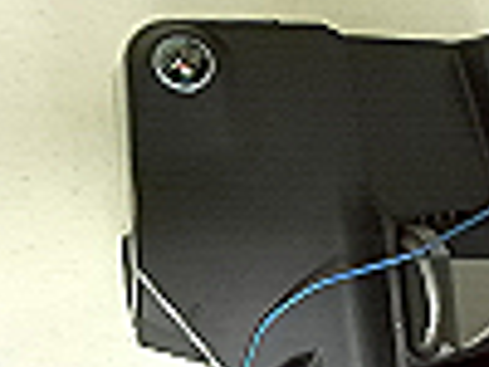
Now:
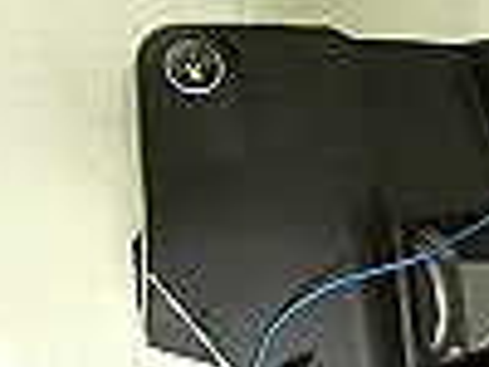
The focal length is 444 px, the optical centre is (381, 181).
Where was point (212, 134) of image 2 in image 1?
[203, 133]
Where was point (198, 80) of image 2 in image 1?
[187, 76]
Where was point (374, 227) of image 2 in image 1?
[365, 226]
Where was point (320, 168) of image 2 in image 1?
[311, 167]
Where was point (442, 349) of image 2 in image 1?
[432, 347]
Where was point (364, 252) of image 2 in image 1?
[355, 249]
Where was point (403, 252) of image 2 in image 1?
[394, 249]
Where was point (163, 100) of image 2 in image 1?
[153, 96]
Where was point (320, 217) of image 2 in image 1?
[311, 216]
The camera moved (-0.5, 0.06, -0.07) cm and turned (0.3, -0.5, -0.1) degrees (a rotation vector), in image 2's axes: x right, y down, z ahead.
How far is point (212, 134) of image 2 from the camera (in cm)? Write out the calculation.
Match in image 1: (203, 133)
Lens distortion: small
Without the rotation = (203, 133) rotated by (-0.3, 0.5, 0.1) degrees = (208, 135)
Shift in x = 208 - 212 = -4 px, too small to triangulate
Depth ≈ 43.3 cm
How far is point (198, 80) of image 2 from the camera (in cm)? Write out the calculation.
Match in image 1: (187, 76)
Lens distortion: small
Without the rotation = (187, 76) rotated by (-0.3, 0.5, 0.1) degrees = (192, 79)
Shift in x = 192 - 198 = -6 px, too small to triangulate
Depth ≈ 43.0 cm
